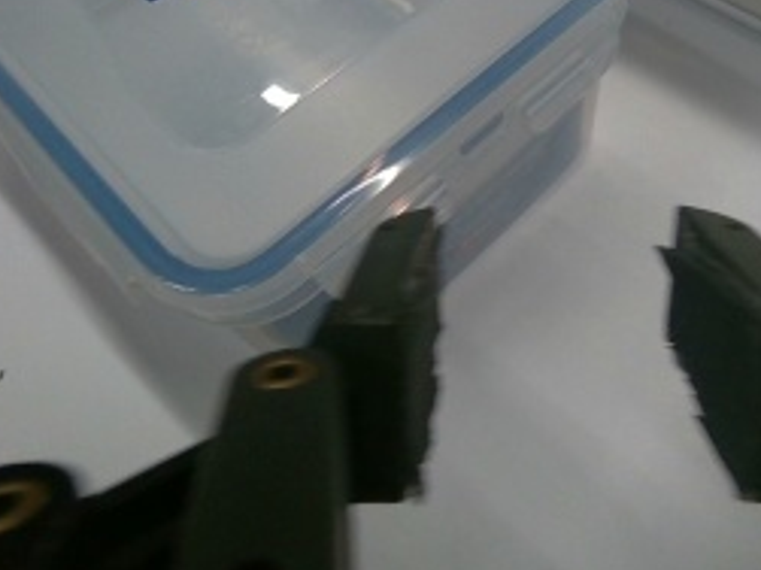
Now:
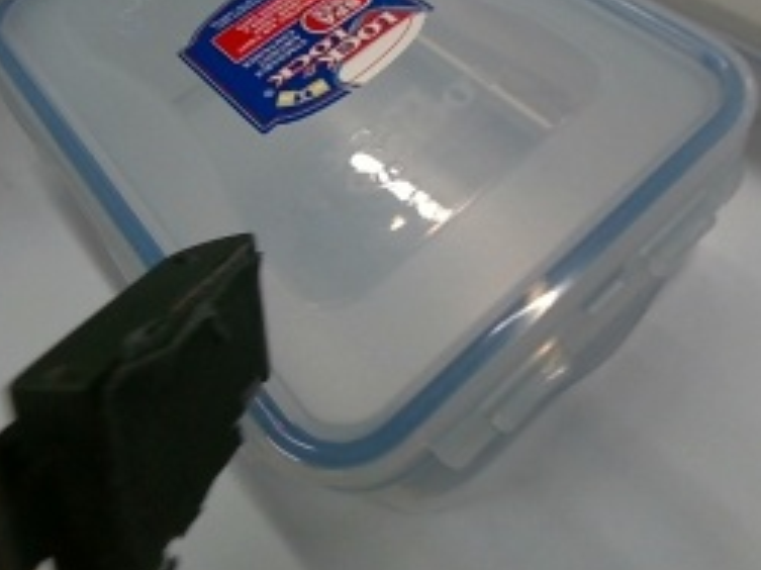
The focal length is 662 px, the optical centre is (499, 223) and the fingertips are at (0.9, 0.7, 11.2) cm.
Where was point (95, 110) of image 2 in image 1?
out of view
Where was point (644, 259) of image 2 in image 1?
[522, 111]
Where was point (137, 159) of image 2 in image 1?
[14, 25]
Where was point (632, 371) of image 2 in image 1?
[525, 254]
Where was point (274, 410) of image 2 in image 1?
[153, 242]
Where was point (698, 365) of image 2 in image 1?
[588, 247]
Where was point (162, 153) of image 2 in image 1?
[40, 18]
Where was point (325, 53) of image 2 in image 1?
out of view
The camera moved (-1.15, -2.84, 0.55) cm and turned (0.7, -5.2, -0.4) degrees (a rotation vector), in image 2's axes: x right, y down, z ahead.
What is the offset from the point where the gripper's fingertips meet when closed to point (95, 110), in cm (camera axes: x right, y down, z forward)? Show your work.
Match in image 1: out of view, so can't triangulate
Estimated depth ≈ 16.2 cm
Right of the camera = (x - centre x) · depth / focal length = (95 - 499) · 16.2 / 662 = -9.9 cm
Down from the camera = (y - centre y) · depth / focal length = (110 - 223) · 16.2 / 662 = -2.8 cm
Offset = (right, down, depth) - fingertips = (-9.9, -2.8, 16.2) - (0.9, 0.7, 11.2) = (-10.8, -3.5, 5.0) cm
Between the fingers? no
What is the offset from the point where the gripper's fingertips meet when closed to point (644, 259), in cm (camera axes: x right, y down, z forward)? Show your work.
Match in image 1: (522, 111)
Lens distortion: small
With the camera's turn undone = (522, 111) rotated by (-0.7, 5.2, 0.4) degrees = (583, 119)
Parallax in y = 119 - 259 = -140 px
Pixels from centre = 119 - 223 = -104 px
Depth = (focal length · move down - pixels from centre · move ahead) / parallax = (662 · (-2.84) - (-104) · 0.55) / (-140) = (-1880.08 - (-57.2)) / (-140) = -1822.88 / (-140) = 13.0 cm
Right of the camera = (x - centre x) · depth / focal length = (644 - 499) · 13.0 / 662 = 2.8 cm
Down from the camera = (y - centre y) · depth / focal length = (259 - 223) · 13.0 / 662 = 0.7 cm
Offset = (right, down, depth) - fingertips = (2.8, 0.7, 13.0) - (0.9, 0.7, 11.2) = (1.9, 0.0, 1.8) cm
Between the fingers? no
